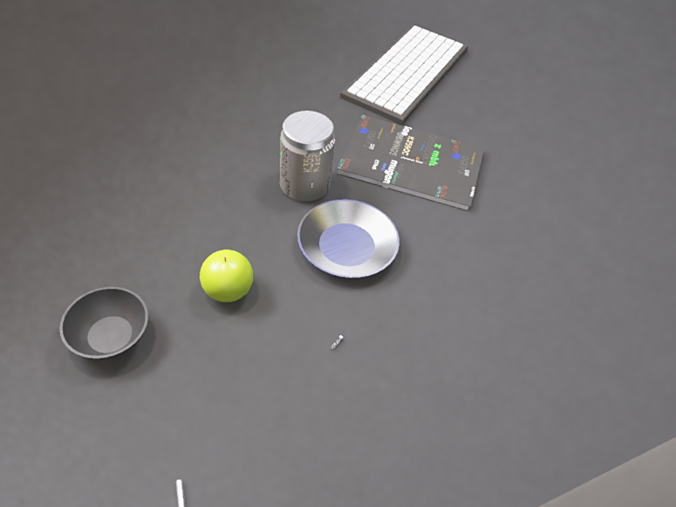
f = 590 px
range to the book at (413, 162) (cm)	97.3
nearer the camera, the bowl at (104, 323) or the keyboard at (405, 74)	bowl
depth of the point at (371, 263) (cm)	83.5
